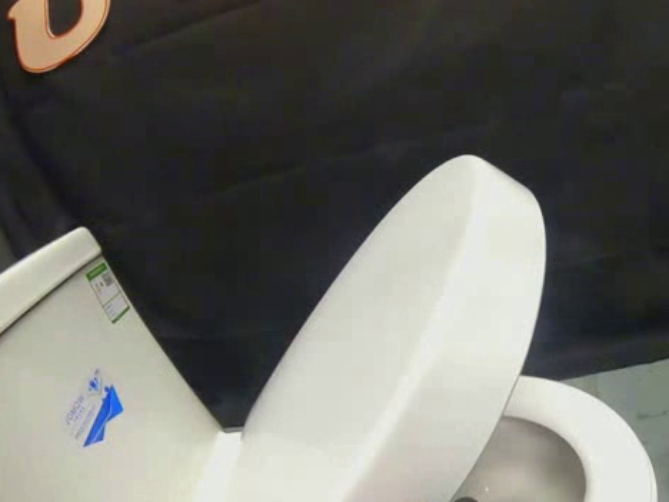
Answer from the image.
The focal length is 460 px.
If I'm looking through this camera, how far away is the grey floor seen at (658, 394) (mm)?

908

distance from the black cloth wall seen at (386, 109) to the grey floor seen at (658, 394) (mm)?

1050

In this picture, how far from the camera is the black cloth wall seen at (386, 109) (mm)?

960

